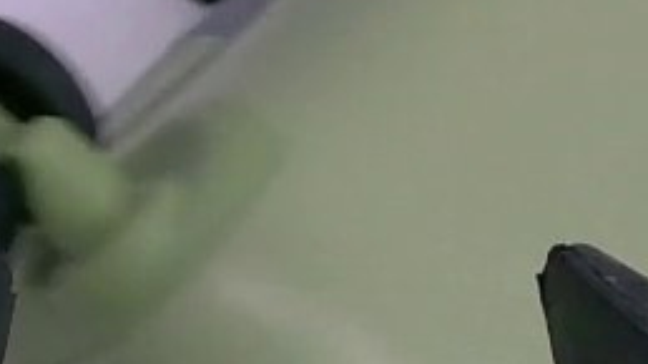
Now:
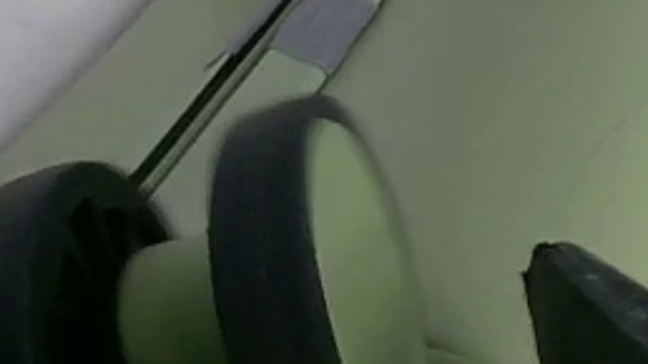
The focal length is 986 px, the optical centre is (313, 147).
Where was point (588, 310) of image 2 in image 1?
on the gripper
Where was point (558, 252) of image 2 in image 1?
on the gripper
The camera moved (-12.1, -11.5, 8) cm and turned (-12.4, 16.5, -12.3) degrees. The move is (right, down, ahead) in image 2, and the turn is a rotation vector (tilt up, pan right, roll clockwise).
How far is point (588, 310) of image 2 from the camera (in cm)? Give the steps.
Match in image 1: it moves with the camera, so can't triangulate
Depth ≈ 10.9 cm
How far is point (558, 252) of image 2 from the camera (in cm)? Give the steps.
Match in image 1: it moves with the camera, so can't triangulate
Depth ≈ 13.4 cm
